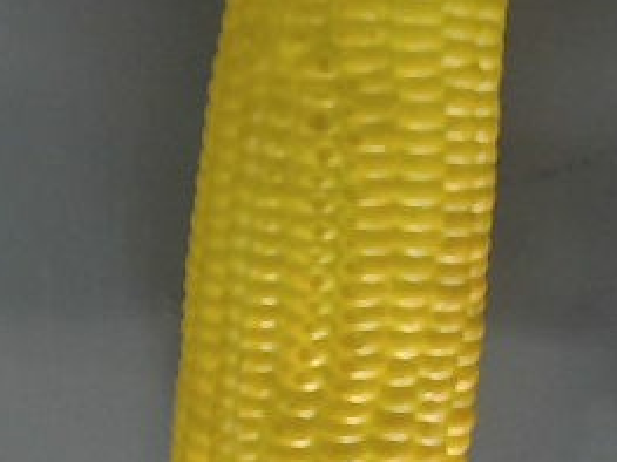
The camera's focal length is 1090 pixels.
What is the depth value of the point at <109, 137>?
8.3in
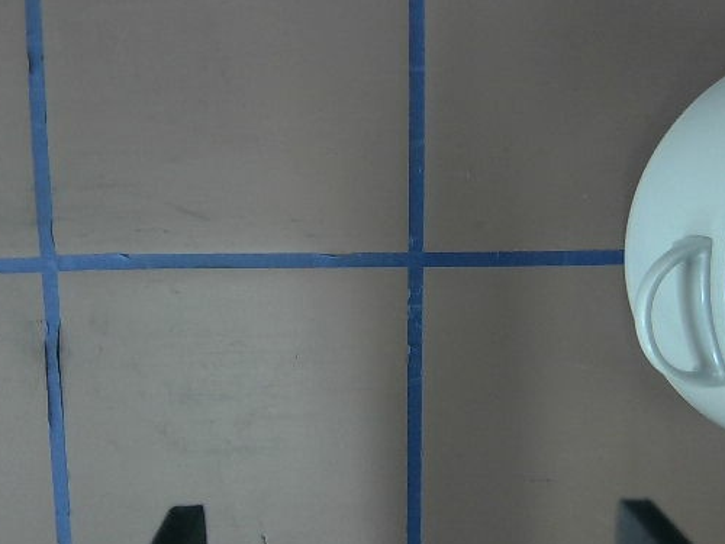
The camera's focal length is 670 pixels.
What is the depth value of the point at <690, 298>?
13.1in
